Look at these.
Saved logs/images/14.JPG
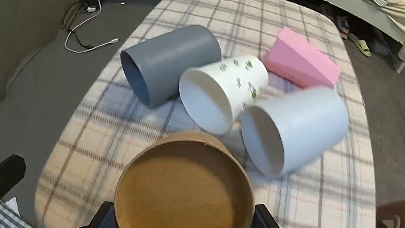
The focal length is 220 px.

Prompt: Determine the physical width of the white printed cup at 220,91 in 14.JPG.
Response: 5.5 centimeters

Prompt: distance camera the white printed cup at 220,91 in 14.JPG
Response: 19.3 centimeters

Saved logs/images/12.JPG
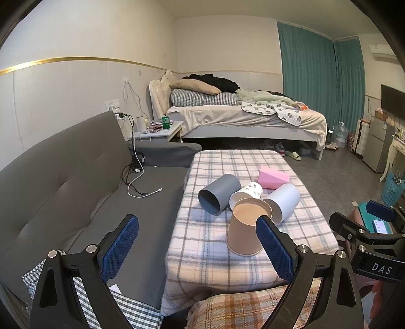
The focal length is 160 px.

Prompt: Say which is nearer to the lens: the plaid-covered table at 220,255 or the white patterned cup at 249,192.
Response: the plaid-covered table

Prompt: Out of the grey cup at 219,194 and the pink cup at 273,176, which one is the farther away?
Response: the pink cup

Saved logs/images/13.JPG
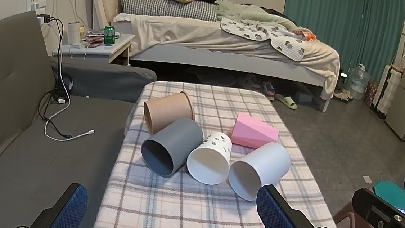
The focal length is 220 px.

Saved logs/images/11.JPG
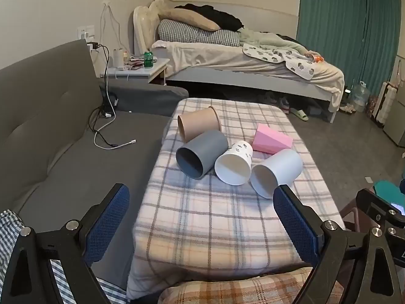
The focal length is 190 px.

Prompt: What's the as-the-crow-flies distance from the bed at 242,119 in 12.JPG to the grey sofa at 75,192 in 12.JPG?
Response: 162.0 centimeters

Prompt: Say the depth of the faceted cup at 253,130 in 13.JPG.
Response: 42.7 centimeters

